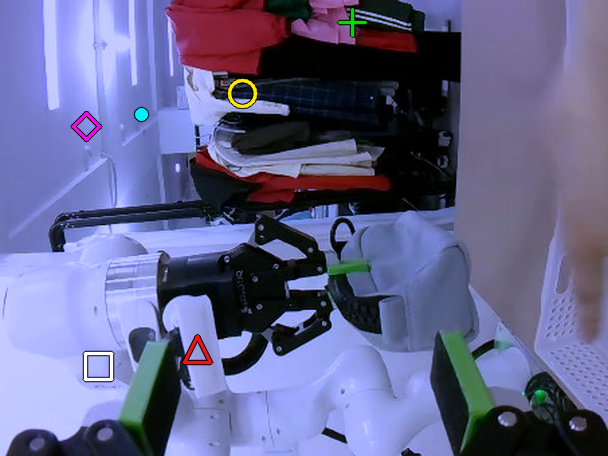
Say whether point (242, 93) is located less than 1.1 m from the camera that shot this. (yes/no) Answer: No.
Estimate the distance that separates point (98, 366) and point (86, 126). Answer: 3.38 m.
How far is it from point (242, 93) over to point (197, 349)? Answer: 1.55 m.
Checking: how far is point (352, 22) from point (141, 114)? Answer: 3.76 m.
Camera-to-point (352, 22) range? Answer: 1.66 m.
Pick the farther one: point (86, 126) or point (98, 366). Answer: Point (86, 126).
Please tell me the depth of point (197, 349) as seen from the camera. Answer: 0.34 m.
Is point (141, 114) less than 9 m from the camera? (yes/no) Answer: Yes.
